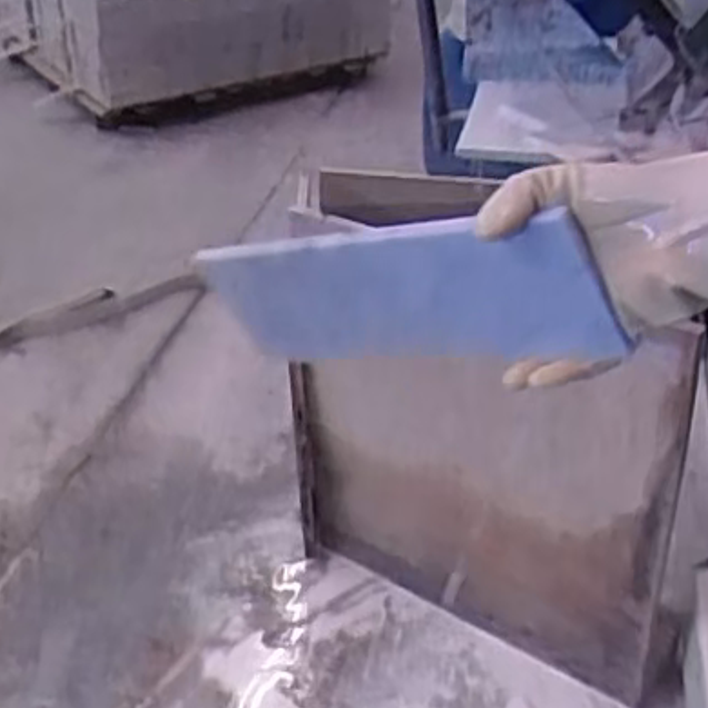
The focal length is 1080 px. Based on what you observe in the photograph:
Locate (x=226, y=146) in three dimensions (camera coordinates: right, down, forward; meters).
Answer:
(-0.325, -0.526, 2.789)

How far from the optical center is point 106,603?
159.1 cm

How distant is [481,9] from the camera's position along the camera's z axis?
1.386 meters

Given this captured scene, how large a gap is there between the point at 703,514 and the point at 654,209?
1065mm

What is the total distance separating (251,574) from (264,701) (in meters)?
0.269

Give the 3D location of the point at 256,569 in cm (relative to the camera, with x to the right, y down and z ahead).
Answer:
(-15.1, 33.5, 166.8)

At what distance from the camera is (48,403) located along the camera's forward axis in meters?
2.004

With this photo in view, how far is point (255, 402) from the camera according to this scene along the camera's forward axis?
1984mm

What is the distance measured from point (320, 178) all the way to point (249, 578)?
0.714 meters

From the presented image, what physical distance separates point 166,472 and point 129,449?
106 mm

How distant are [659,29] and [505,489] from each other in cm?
56.8

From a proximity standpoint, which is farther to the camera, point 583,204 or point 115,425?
point 115,425

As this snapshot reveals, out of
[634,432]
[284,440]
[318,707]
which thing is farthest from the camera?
[284,440]

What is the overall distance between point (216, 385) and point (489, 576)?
2.421ft

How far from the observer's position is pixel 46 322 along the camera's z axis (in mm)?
2185

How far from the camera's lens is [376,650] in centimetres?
150.6

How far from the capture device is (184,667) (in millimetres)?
1476

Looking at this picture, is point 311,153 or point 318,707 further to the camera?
point 311,153

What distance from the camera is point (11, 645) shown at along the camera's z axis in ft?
4.988

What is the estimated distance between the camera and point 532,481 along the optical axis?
4.350 ft

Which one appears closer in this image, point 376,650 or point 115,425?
point 376,650

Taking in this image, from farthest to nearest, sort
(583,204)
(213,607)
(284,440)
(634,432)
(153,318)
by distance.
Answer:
1. (153,318)
2. (284,440)
3. (213,607)
4. (634,432)
5. (583,204)

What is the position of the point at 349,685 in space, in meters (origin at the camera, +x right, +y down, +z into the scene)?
(-0.006, 0.453, 1.457)
